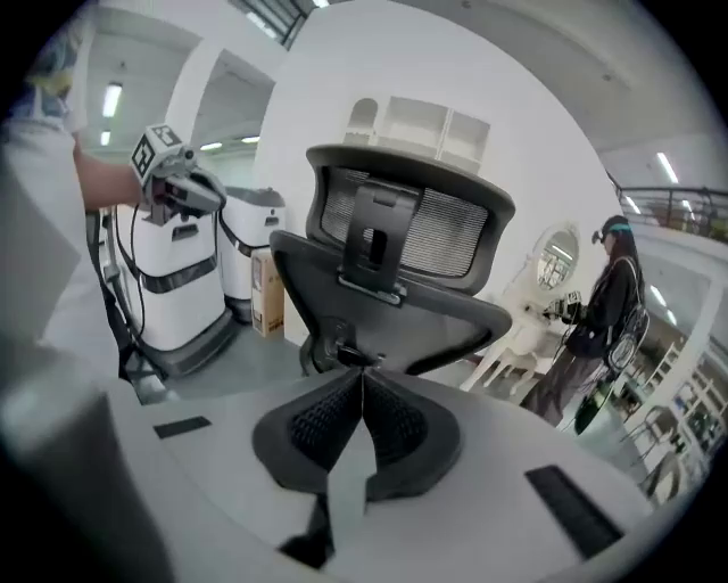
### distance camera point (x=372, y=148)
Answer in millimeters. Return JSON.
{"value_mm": 134}

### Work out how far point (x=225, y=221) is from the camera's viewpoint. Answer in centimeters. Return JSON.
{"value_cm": 95.8}

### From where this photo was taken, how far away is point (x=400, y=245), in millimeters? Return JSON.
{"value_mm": 166}

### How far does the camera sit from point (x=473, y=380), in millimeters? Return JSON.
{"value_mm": 1185}

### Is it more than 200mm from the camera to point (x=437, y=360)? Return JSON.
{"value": true}

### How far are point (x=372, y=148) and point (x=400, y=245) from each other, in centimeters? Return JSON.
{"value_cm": 9.7}

